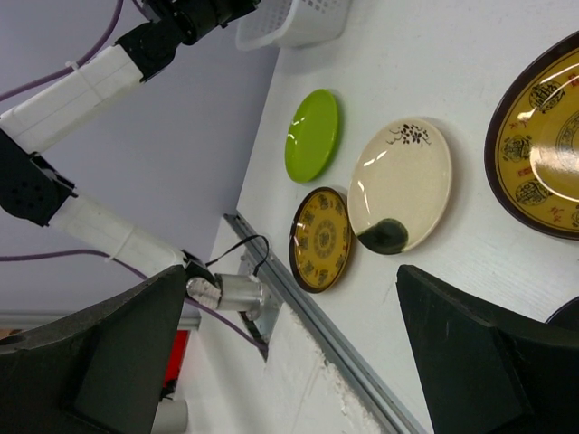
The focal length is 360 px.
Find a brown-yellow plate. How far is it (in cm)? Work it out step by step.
Position in the image: (320, 235)
Edges: (320, 188), (320, 291)
Size in pixels = 291 − 188 = 103 px
Physical size ≈ 14.7 cm
Depth = focal length × physical size ÷ size in pixels = 360 × 14.7 ÷ 103 = 51.4 cm
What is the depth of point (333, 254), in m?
0.483
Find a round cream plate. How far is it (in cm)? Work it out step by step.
Position in the image: (399, 193)
Edges: (378, 252), (422, 120)
Size in pixels = √((422 − 378)² + (252 − 120)²) = 139 px
Physical size ≈ 14.8 cm
Depth = focal length × physical size ÷ size in pixels = 360 × 14.8 ÷ 139 = 38.3 cm
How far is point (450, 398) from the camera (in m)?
0.100
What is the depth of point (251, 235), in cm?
73.5
